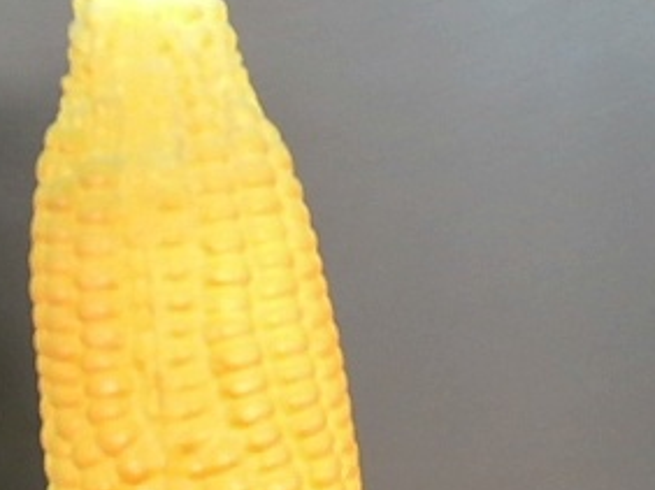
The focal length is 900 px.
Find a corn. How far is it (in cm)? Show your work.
Position in the image: (200, 451)
Edge pixels: (40, 403), (343, 369)
Apparent size = √((343 - 40)² + (403 - 369)²) = 305 px
Real size ≈ 4.2 cm
Distance from the camera = focal length · real size / apparent size = 900 · 4.2 / 305 = 12.4 cm
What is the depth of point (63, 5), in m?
0.38
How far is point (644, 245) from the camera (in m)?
0.41
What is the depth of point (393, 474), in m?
0.44
